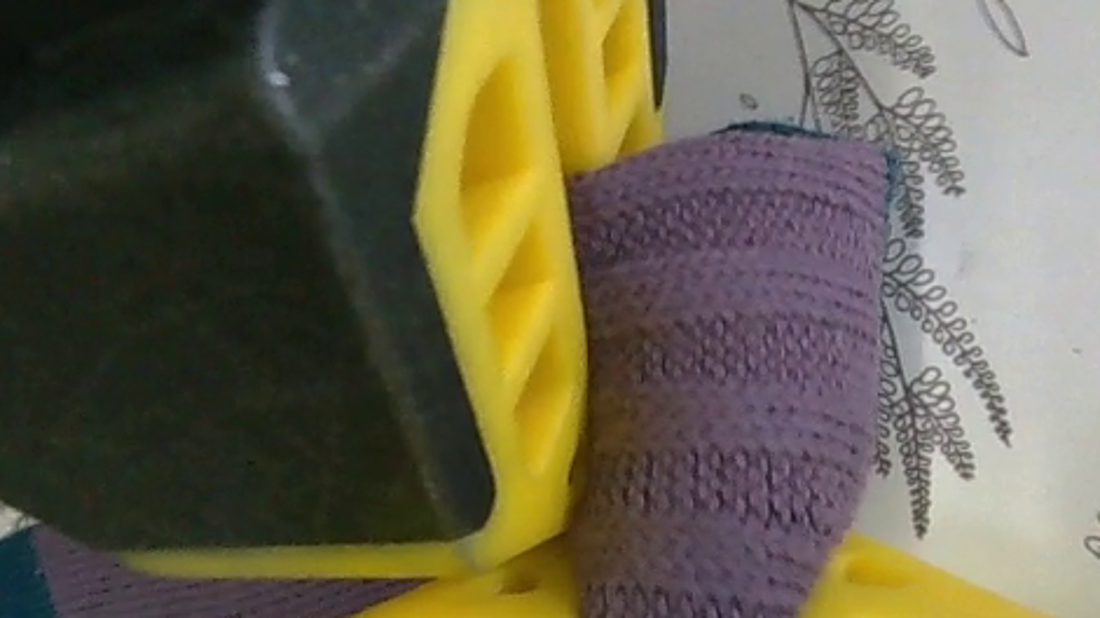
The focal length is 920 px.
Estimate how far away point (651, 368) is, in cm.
7.8
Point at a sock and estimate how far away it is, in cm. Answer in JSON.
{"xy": [726, 246], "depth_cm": 7.9}
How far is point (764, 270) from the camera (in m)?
0.079
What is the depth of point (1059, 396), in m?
0.097
